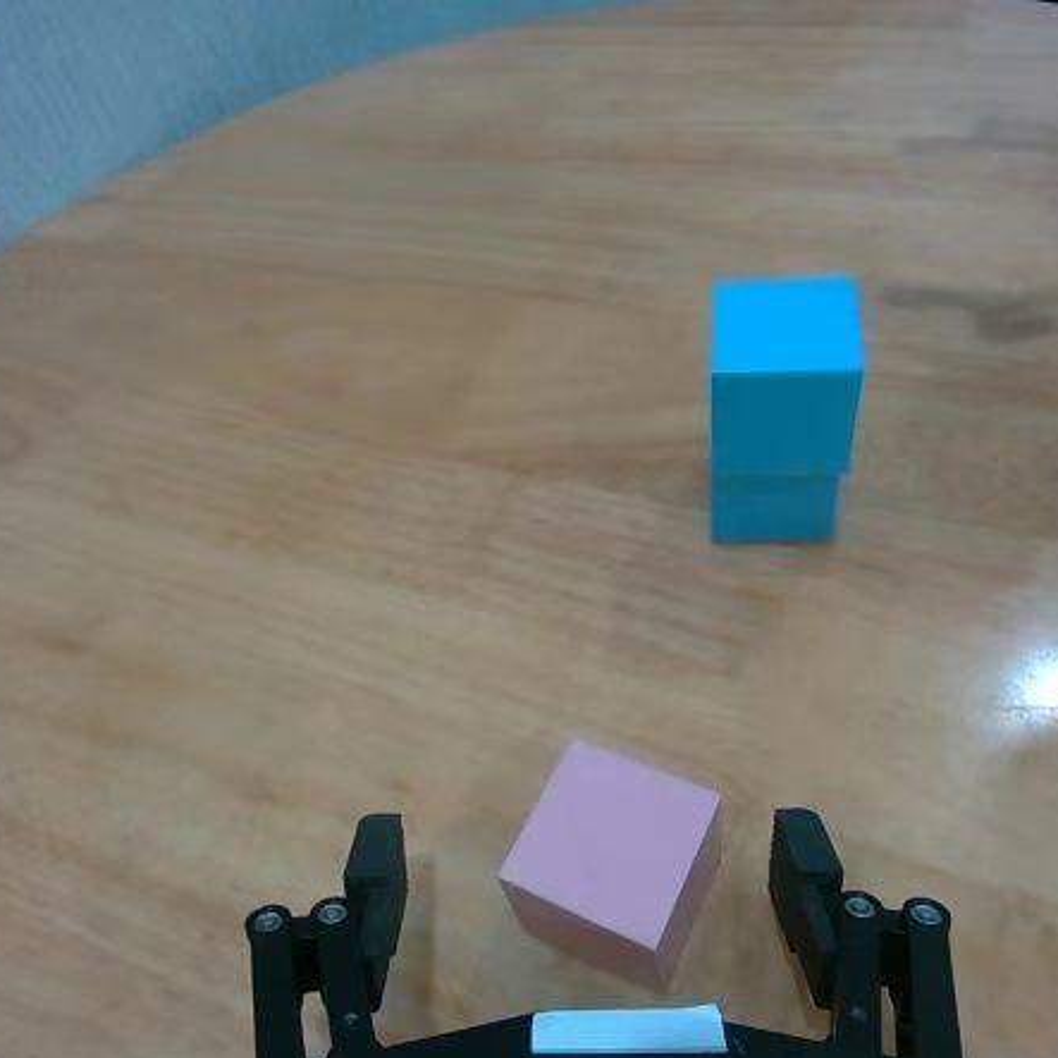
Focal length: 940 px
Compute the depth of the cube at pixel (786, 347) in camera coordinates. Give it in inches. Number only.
7
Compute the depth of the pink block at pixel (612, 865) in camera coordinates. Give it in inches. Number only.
6
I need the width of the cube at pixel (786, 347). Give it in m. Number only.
0.03
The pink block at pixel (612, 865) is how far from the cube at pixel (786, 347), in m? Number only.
0.11
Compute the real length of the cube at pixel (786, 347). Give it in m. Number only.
0.04
